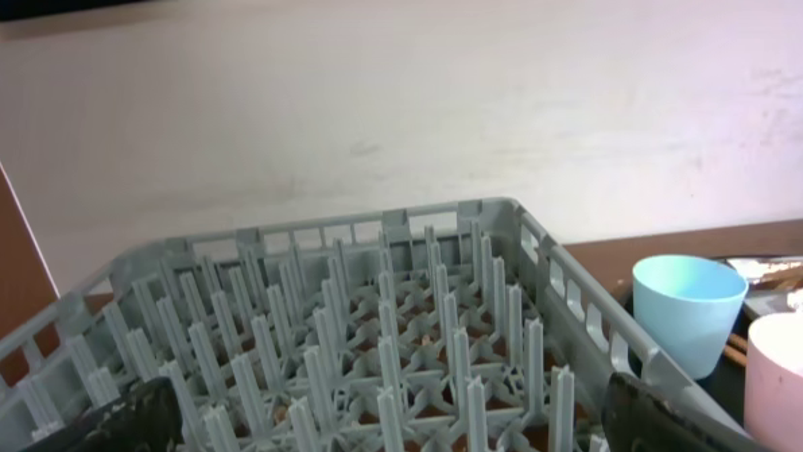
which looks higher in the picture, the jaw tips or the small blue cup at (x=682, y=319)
the small blue cup at (x=682, y=319)
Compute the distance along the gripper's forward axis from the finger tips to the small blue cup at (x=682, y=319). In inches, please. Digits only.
7.9
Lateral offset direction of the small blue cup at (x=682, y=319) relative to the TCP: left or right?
right
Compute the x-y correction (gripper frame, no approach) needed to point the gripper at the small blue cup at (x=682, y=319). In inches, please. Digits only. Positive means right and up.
8.6, -4.9
